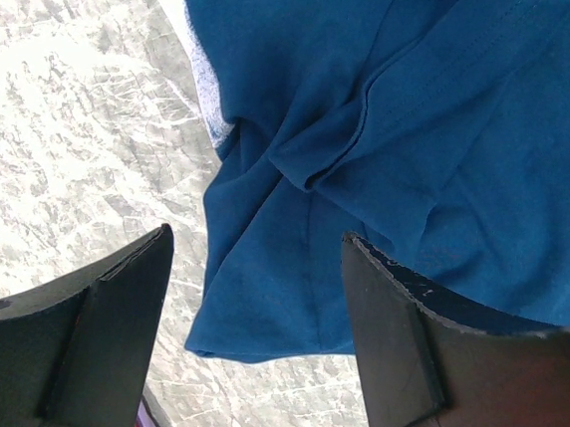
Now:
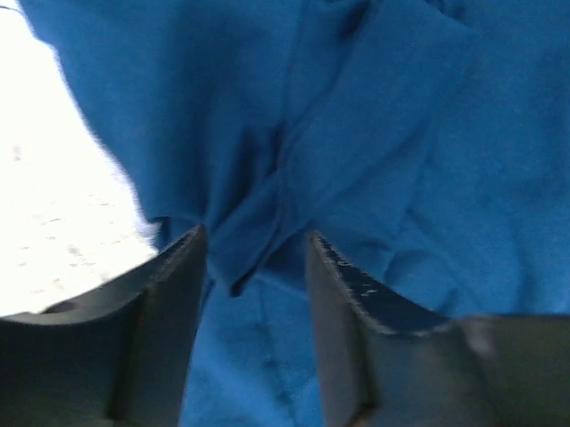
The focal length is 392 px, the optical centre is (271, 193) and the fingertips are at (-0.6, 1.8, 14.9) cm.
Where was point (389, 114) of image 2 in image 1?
[474, 64]
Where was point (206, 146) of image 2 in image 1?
[294, 65]
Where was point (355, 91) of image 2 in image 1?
[448, 37]
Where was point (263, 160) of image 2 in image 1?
[343, 89]
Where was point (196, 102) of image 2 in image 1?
[295, 22]
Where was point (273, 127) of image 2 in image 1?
[359, 61]
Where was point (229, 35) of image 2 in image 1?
out of view
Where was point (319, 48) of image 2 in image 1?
out of view
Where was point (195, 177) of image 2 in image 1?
[278, 90]
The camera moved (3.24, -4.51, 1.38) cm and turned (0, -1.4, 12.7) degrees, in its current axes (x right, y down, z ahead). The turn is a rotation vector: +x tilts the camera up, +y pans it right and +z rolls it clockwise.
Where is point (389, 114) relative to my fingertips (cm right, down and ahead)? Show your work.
Same point in image 1: (474, 64)
Lens distortion: small
Without the rotation = (474, 64) rotated by (0, 1.4, -12.7) degrees = (452, 19)
Parallax in y = 19 - 114 = -95 px
Pixels from centre = 19 - 193 = -174 px
Depth = (focal length · move down - pixels from centre · move ahead) / parallax = (392 · (-4.51) - (-174) · 1.38) / (-95) = (-1767.92 - (-240.12)) / (-95) = -1527.8 / (-95) = 16.1 cm
Right of the camera = (x - centre x) · depth / focal length = (389 - 271) · 16.1 / 392 = 4.8 cm
Down from the camera = (y - centre y) · depth / focal length = (114 - 193) · 16.1 / 392 = -3.2 cm
Offset = (right, down, depth) - fingertips = (4.8, -3.2, 16.1) - (-0.6, 1.8, 14.9) = (5.4, -5.0, 1.2) cm
Is that point where the fingertips would close? no
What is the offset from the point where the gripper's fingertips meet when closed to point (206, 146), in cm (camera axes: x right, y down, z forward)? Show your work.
Same point in image 1: (294, 65)
Lens distortion: small
Without the rotation = (294, 65) rotated by (0, 1.4, -12.7) degrees = (275, 62)
Parallax in y = 62 - 146 = -84 px
Pixels from centre = 62 - 193 = -131 px
Depth = (focal length · move down - pixels from centre · move ahead) / parallax = (392 · (-4.51) - (-131) · 1.38) / (-84) = (-1767.92 - (-180.78)) / (-84) = -1587.14 / (-84) = 18.9 cm
Right of the camera = (x - centre x) · depth / focal length = (206 - 271) · 18.9 / 392 = -3.1 cm
Down from the camera = (y - centre y) · depth / focal length = (146 - 193) · 18.9 / 392 = -2.3 cm
Offset = (right, down, depth) - fingertips = (-3.1, -2.3, 18.9) - (-0.6, 1.8, 14.9) = (-2.5, -4.1, 4.0) cm
Is that point where the fingertips would close? no
